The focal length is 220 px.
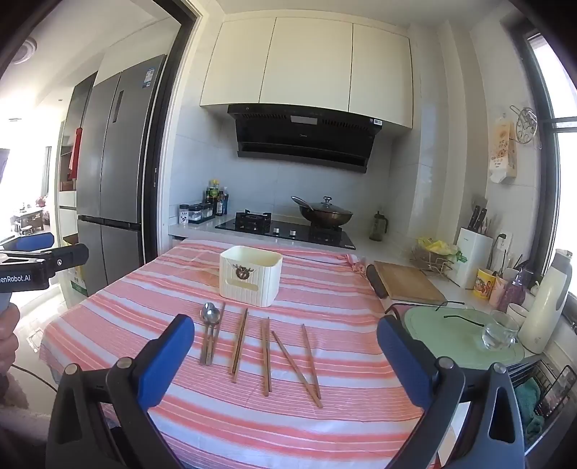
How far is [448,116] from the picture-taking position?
0.80 meters

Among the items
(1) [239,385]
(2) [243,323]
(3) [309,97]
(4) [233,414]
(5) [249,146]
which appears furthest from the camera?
(5) [249,146]

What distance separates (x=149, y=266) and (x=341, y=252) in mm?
827

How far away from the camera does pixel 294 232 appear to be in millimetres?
1160

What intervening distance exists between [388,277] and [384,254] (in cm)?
39.3

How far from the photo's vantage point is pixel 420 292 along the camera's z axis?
0.61 metres

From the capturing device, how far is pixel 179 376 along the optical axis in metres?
0.32

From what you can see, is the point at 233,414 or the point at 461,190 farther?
the point at 461,190

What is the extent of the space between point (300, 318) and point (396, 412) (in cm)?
34.8

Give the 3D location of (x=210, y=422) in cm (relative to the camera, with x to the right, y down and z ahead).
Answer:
(-11.2, 26.0, 24.3)

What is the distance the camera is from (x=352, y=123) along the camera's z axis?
3.400 ft

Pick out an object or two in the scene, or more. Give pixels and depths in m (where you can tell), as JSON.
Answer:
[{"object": "striped cloth", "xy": [126, 299], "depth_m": 0.495}, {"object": "table", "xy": [108, 325], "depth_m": 0.380}, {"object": "cutting board", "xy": [408, 283], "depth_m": 0.671}, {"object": "cream holder", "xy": [251, 276], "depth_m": 0.577}, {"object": "wok", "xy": [323, 213], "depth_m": 1.139}, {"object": "stove", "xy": [285, 229]}]

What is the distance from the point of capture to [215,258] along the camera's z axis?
0.88m

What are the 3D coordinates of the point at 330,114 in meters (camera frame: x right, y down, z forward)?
(0.252, -0.732, 1.027)

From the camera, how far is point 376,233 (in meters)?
1.40

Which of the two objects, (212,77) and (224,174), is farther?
(224,174)

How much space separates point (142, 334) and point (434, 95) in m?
1.59

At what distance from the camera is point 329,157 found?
1.33 m
